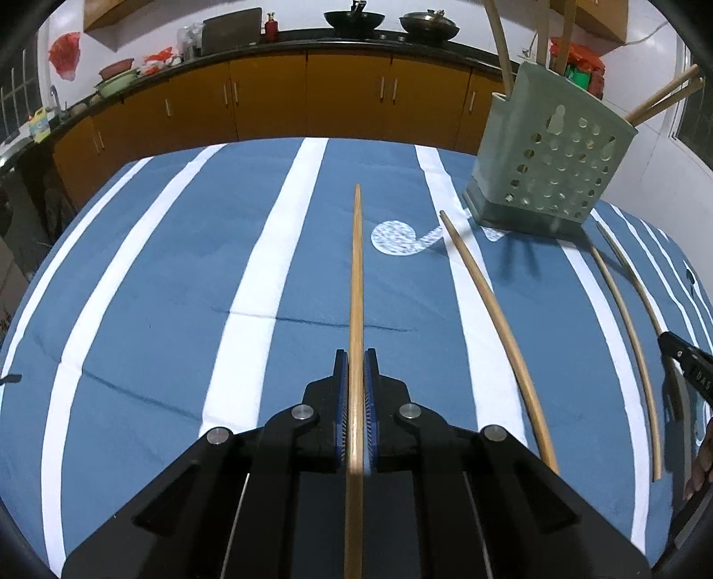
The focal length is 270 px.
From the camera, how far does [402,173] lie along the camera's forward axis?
0.821 feet

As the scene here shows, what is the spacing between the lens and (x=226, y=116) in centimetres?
106.9

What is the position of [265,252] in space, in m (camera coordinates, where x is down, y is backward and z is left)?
(-0.024, -0.172, 0.059)

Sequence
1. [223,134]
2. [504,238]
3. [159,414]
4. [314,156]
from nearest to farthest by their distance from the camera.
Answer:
1. [159,414]
2. [504,238]
3. [314,156]
4. [223,134]

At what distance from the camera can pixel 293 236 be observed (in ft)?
0.600

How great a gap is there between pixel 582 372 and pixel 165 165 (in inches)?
18.03

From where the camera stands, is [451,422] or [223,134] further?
[223,134]

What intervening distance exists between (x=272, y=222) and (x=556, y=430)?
22.9 cm

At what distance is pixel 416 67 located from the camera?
0.910 metres

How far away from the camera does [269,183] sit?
0.737 ft

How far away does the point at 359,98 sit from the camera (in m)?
1.049

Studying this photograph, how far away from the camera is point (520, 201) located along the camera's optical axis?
188 mm

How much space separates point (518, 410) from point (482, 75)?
140.8 cm

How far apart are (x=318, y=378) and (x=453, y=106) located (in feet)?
4.545

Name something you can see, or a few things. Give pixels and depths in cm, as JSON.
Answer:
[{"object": "wooden chopstick", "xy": [356, 276], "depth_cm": 15.9}, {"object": "table", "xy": [133, 290], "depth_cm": 14.4}, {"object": "green perforated utensil holder", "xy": [549, 165], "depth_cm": 15.7}]

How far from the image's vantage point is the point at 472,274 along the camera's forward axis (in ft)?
0.563

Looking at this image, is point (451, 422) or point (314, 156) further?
point (314, 156)

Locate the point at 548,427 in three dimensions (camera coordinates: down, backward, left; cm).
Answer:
(7.5, -10.7, -10.4)
